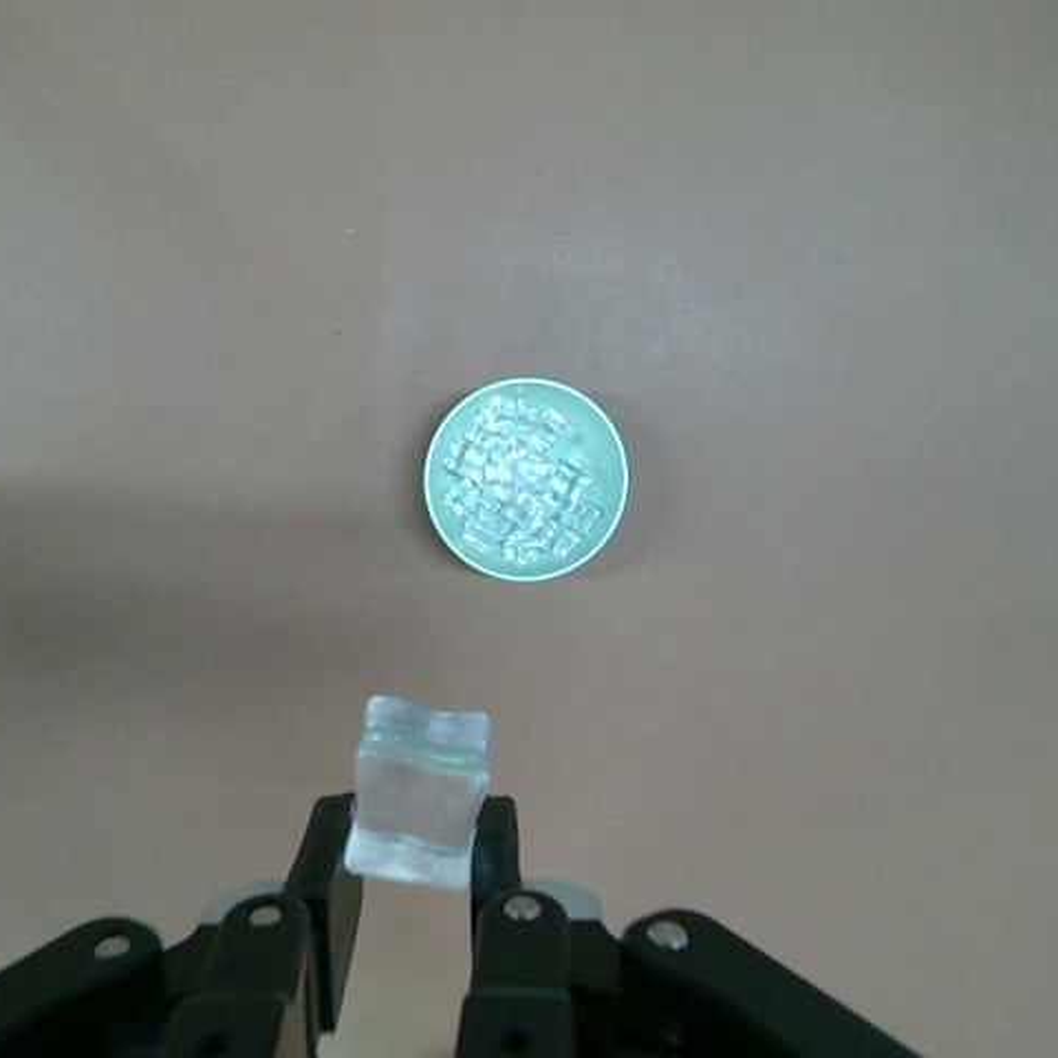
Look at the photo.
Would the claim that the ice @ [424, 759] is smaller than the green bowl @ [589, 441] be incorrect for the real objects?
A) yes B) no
B) no
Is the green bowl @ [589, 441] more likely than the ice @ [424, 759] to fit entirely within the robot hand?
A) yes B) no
B) no
